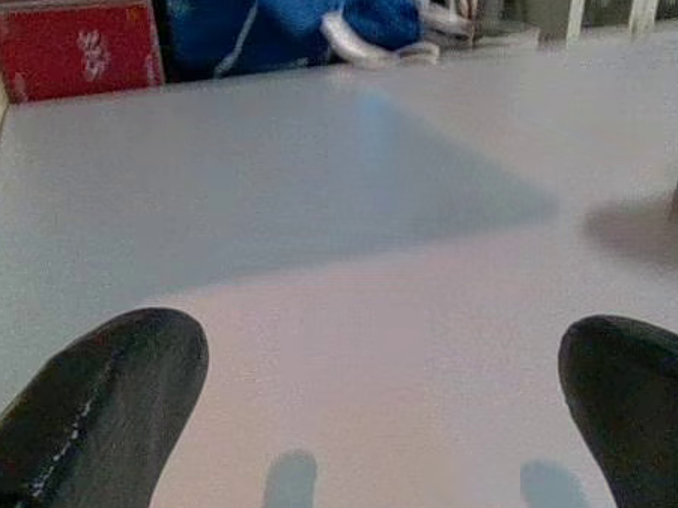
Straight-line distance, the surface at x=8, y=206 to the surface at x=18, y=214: seventeen millimetres.
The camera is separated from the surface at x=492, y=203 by three hundred seventy-seven millimetres.
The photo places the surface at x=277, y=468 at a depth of one hundred ninety-nine millimetres.
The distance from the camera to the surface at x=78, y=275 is three hundred twenty millimetres.
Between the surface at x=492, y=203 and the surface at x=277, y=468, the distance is two hundred thirty-four millimetres.
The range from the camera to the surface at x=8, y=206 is four hundred four millimetres.
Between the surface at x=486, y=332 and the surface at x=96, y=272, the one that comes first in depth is the surface at x=486, y=332.
